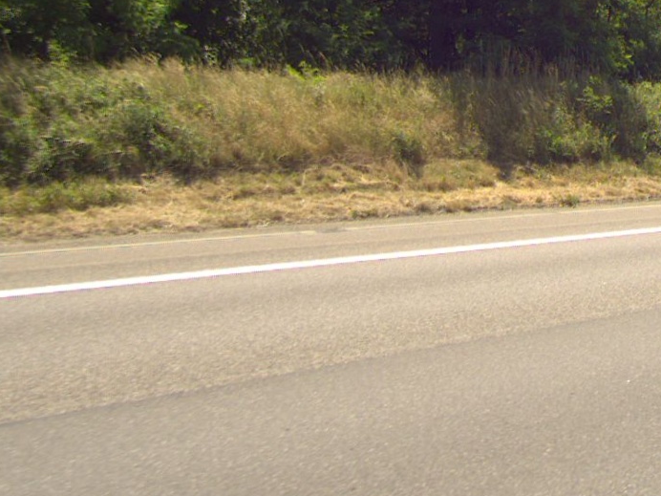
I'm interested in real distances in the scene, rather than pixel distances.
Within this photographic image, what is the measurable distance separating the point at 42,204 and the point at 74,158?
4.58ft

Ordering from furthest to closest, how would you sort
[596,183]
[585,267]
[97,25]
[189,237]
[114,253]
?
[97,25]
[596,183]
[189,237]
[114,253]
[585,267]

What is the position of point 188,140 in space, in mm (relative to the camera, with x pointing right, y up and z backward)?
(-2211, 1692, -15851)

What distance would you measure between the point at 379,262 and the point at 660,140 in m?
13.2

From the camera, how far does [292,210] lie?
48.5 feet

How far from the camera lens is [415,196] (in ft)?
52.5

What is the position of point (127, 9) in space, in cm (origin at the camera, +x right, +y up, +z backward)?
(-409, 473, -2014)

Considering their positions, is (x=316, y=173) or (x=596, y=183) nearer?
(x=316, y=173)

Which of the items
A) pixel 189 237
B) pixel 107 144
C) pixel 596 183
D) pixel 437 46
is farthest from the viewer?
pixel 437 46

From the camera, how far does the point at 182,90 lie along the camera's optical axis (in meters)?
16.8

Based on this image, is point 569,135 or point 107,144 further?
point 569,135

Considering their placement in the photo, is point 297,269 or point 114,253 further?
point 114,253

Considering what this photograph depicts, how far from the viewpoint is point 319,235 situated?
12.7 m

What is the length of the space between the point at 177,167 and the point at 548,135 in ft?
26.6

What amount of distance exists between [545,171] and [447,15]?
8.68 metres

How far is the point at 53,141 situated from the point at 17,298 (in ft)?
23.0

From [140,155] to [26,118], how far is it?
1.66m

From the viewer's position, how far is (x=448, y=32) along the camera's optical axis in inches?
1132

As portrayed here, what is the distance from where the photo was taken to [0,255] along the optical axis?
1153 cm

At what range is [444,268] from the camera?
972cm

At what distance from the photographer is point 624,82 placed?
23142 millimetres

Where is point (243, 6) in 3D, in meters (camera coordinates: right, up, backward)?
(-2.66, 7.15, -29.60)

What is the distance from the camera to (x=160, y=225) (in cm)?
1376
